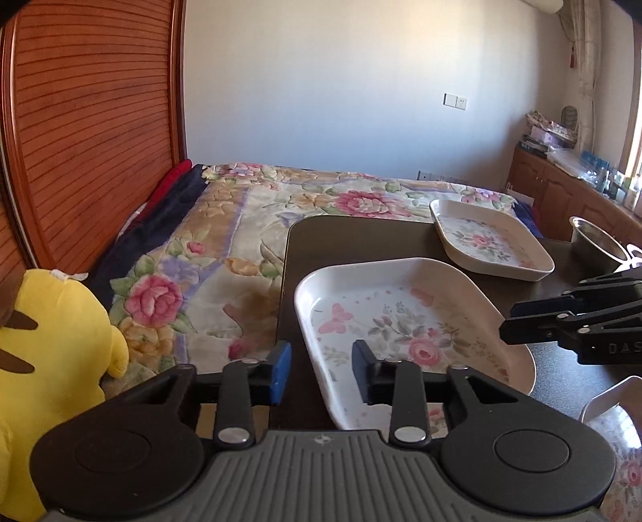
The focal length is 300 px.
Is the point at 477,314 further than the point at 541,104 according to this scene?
No

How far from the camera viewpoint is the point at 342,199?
1019 millimetres

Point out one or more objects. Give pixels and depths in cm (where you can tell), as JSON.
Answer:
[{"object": "yellow plush toy", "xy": [52, 341]}, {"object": "steel bowl", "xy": [594, 241]}, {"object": "wooden headboard", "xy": [92, 121], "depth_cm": 42.8}, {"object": "dark table", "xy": [361, 237], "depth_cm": 30.1}, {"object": "flowered cover", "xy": [241, 225], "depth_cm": 76.4}]

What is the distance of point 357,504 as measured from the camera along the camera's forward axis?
0.139 feet

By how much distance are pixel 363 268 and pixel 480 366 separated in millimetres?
113

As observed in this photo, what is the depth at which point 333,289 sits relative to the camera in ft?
0.732

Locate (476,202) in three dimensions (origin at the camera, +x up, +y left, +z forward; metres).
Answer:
(0.339, -0.652, 1.143)

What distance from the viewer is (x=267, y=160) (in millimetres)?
1826

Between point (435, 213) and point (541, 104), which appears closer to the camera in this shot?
point (435, 213)

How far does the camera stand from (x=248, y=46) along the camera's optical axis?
1.352 metres

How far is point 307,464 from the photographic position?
0.052m

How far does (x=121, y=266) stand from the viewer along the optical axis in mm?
497

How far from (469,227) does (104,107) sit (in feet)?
2.523

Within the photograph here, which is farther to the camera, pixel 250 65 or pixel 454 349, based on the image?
pixel 250 65

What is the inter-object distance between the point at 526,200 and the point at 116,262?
2162 millimetres

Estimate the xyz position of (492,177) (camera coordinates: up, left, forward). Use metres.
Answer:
(0.770, -1.241, 1.880)

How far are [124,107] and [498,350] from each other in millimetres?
870

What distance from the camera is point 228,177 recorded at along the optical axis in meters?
1.027
